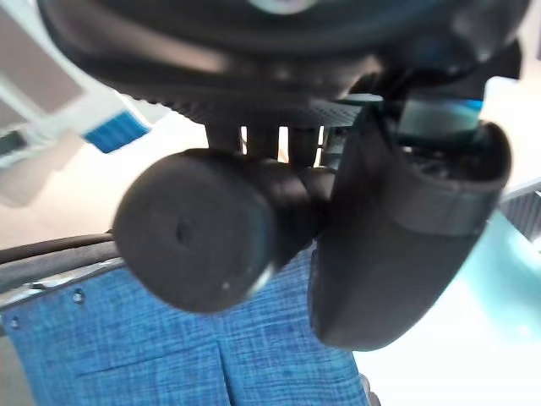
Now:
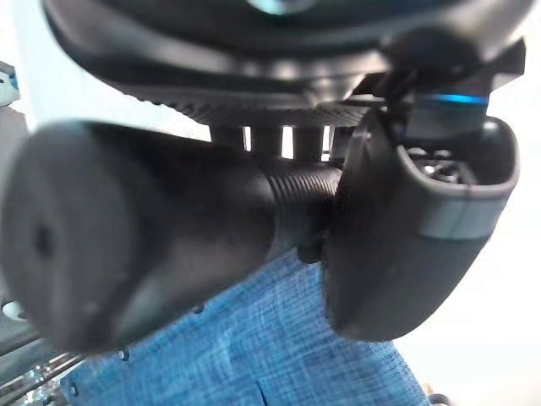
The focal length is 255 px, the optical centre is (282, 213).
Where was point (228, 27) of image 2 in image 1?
on the gripper
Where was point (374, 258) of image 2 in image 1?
on the gripper
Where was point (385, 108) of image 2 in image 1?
on the gripper
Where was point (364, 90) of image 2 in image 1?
on the gripper
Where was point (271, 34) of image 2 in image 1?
on the gripper
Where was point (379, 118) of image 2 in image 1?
on the gripper
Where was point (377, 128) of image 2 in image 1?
on the gripper
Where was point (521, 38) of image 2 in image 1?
on the gripper
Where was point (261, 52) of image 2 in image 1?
on the gripper
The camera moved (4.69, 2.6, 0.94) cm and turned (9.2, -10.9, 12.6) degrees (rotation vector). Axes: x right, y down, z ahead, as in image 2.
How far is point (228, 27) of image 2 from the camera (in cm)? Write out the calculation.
In image 1: it moves with the camera, so can't triangulate
Estimated depth ≈ 4.2 cm
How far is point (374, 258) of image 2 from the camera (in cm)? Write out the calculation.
In image 1: it moves with the camera, so can't triangulate
Estimated depth ≈ 6.6 cm
